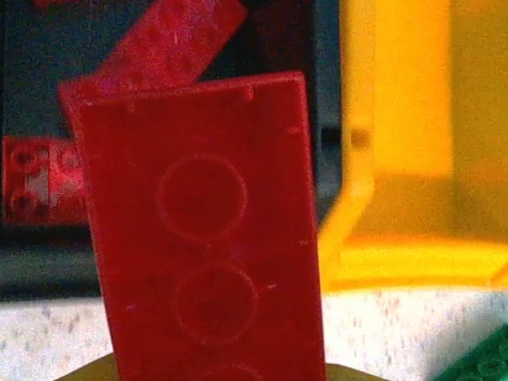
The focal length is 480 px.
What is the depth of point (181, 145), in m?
0.065
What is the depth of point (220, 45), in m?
0.198
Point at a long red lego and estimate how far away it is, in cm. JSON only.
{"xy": [199, 188], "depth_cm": 6.7}
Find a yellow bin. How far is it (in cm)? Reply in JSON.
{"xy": [480, 110], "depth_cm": 23.6}
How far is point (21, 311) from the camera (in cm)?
19.5
